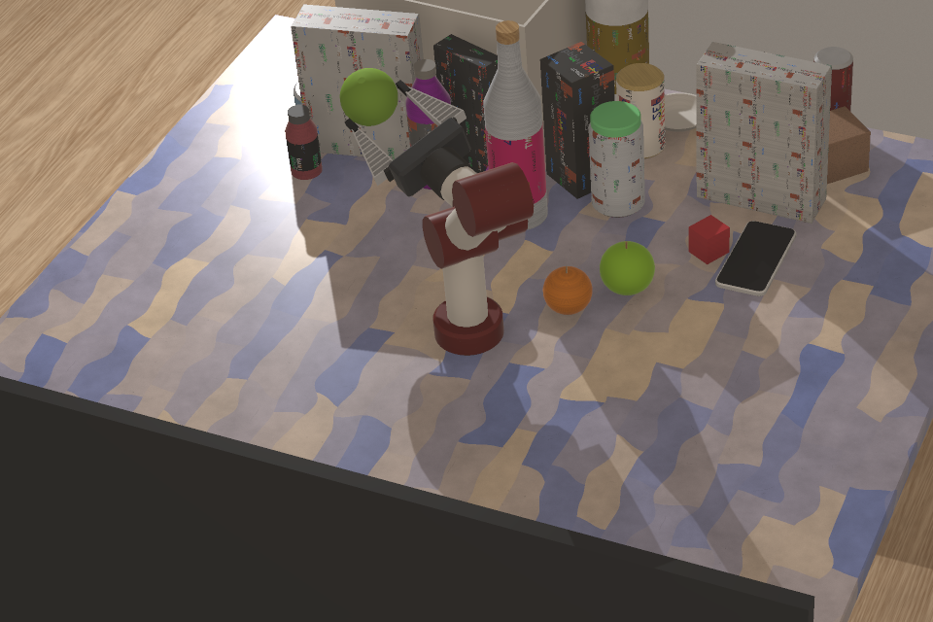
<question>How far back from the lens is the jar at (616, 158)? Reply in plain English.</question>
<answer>The range from the camera to the jar at (616, 158) is 2.94 meters.</answer>
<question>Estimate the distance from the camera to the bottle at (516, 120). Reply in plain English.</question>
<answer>The image puts the bottle at (516, 120) at a depth of 2.88 meters.</answer>
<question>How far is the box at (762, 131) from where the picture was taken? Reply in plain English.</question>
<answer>The box at (762, 131) is at a depth of 2.91 meters.</answer>
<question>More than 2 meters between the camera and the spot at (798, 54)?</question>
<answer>yes</answer>
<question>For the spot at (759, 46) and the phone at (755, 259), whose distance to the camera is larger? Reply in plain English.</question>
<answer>Comparing the spot at (759, 46) with the phone at (755, 259), the object at greater depth is the spot at (759, 46).</answer>
